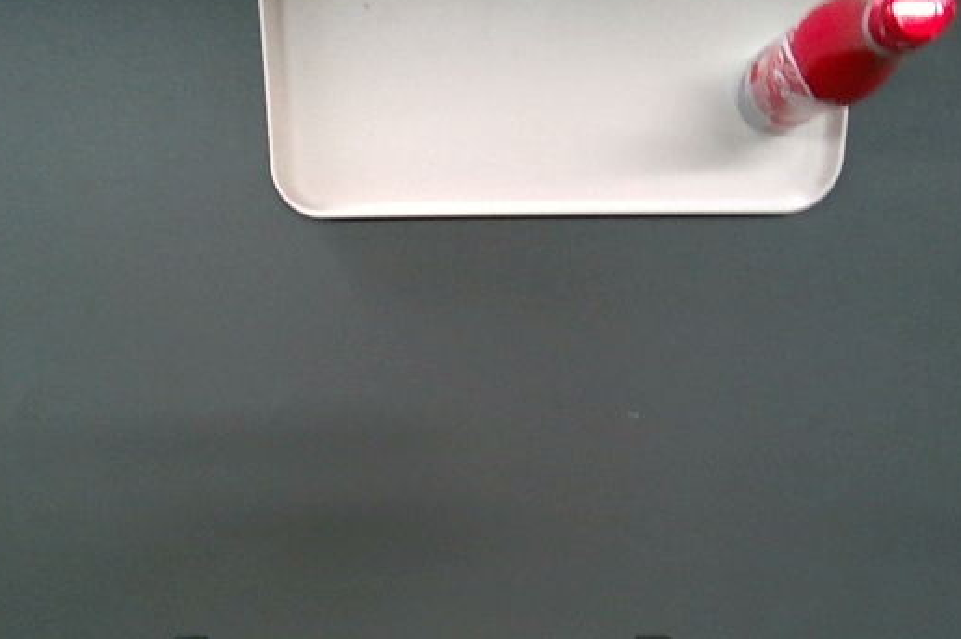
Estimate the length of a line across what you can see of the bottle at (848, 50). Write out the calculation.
Physical span ~ 4.9 cm
Edges: (824, 1), (870, 93)
Apparent span = sqrt((870 - 824)**2 + (93 - 1)**2) = 103 px
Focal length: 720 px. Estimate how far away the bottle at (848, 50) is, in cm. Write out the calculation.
Distance = focal length * physical span / apparent span = 720 * 4.9 / 103 = 34.3 cm
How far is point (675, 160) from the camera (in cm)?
47.6
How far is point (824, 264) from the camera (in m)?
0.484
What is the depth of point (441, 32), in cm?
46.9
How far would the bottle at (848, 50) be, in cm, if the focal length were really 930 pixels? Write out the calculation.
Distance = focal length * physical span / apparent span = 930 * 4.9 / 103 = 44.2 cm
